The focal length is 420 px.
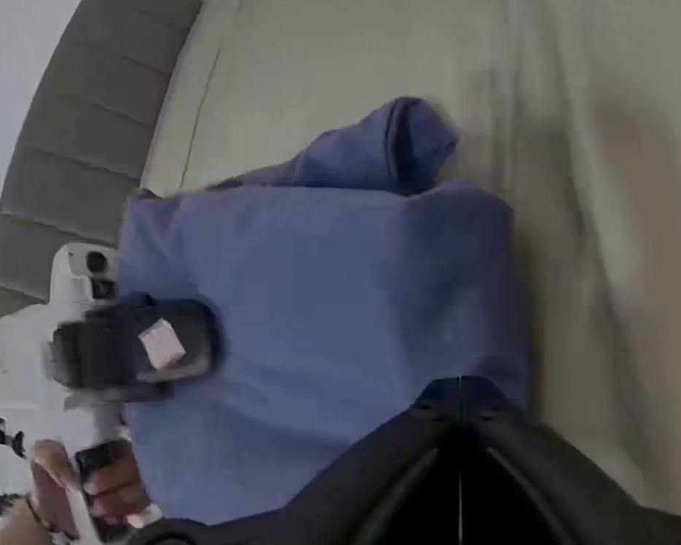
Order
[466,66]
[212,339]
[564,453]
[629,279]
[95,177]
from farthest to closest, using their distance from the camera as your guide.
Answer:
[95,177] > [212,339] > [466,66] > [629,279] > [564,453]

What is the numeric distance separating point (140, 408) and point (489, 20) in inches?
10.94

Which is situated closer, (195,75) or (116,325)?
(116,325)

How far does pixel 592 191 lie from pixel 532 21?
0.072 metres

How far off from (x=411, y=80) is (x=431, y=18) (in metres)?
0.034

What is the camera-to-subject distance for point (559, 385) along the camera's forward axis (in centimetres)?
10.5

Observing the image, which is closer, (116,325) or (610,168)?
(610,168)

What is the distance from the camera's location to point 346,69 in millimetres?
220

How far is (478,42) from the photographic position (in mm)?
140

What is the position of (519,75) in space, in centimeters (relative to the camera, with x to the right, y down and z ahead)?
(6.0, -6.8, 12.3)

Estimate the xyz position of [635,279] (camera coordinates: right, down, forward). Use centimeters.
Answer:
(7.5, 0.4, 8.8)

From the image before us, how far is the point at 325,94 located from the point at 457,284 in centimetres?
16.2

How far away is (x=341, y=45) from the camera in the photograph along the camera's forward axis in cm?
23.1

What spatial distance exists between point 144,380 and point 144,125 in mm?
990

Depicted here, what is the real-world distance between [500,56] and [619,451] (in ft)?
0.455

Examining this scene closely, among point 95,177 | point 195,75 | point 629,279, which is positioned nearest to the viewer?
point 629,279

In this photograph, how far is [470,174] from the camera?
0.137m

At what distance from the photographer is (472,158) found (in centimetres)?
13.7

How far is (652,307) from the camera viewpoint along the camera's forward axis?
84mm

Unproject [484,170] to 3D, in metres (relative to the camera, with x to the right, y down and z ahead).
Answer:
(0.048, -0.034, 0.132)

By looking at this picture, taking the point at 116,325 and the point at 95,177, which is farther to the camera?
the point at 95,177

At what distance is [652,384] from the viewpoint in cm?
8.2

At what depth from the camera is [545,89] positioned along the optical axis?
0.373ft
